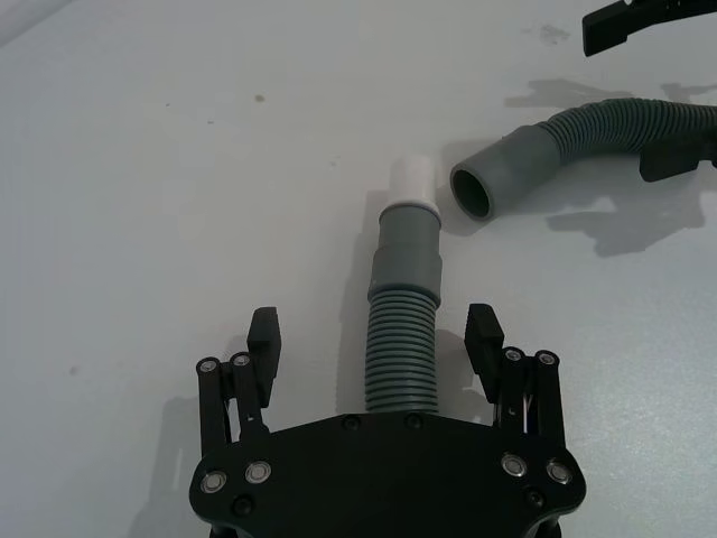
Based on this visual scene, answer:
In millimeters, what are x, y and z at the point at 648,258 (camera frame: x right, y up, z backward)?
(122, 5, -184)

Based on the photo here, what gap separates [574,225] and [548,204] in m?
0.014

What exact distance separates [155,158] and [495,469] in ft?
0.561

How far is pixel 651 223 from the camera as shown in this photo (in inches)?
7.72

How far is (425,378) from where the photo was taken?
135 mm

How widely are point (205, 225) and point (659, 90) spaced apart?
10.24 inches

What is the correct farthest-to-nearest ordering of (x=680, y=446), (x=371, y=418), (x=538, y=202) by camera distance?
(x=538, y=202)
(x=680, y=446)
(x=371, y=418)

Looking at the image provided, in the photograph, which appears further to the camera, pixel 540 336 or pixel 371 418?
pixel 540 336

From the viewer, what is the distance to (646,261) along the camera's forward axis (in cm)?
18.3

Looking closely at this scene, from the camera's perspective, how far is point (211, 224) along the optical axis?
168 mm

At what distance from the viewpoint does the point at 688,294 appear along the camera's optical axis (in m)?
0.176

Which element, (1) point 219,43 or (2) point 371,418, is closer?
(2) point 371,418

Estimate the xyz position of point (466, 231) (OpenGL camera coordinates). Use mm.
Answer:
(43, 16, -175)

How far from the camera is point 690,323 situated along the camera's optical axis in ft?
0.550

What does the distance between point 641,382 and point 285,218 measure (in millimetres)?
139

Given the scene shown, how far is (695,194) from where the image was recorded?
21.3 centimetres

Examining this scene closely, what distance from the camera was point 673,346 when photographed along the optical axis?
0.525 ft
